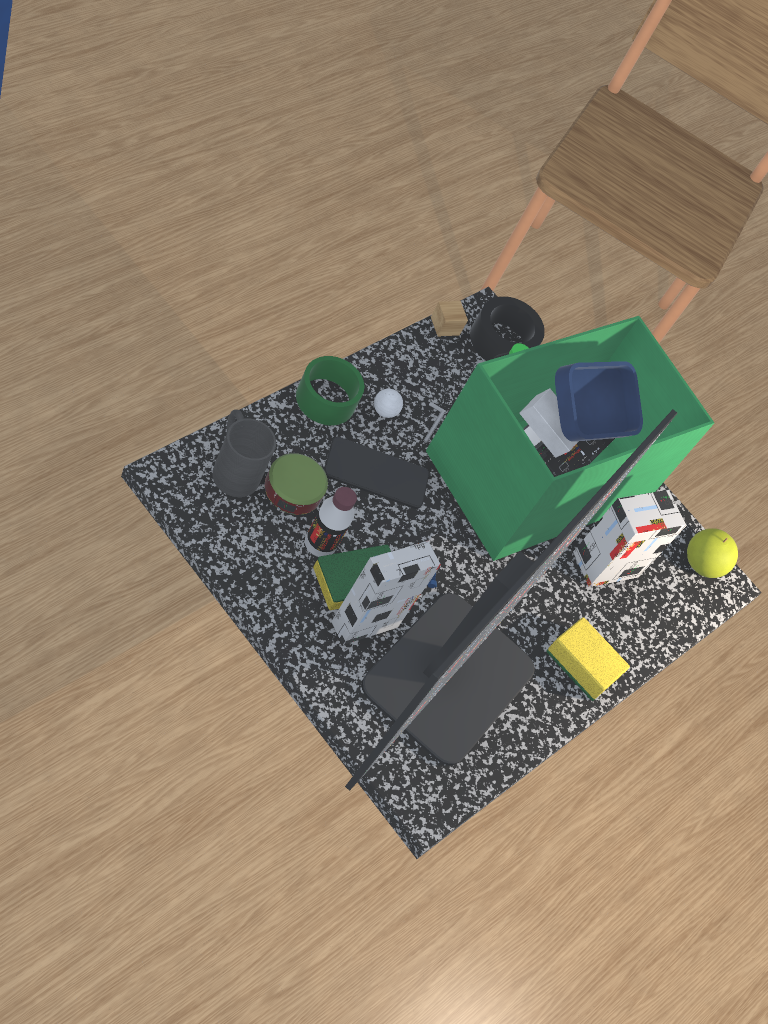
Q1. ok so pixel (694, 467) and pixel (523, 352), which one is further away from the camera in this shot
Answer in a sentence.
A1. In terms of distance to the camera, between pixel (694, 467) and pixel (523, 352) the larger belongs to pixel (694, 467).

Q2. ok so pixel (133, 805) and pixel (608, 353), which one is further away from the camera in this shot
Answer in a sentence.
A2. In terms of distance to the camera, between pixel (133, 805) and pixel (608, 353) the larger belongs to pixel (133, 805).

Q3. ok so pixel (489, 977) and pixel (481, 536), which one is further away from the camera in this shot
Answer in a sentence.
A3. In terms of distance to the camera, between pixel (489, 977) and pixel (481, 536) the larger belongs to pixel (489, 977).

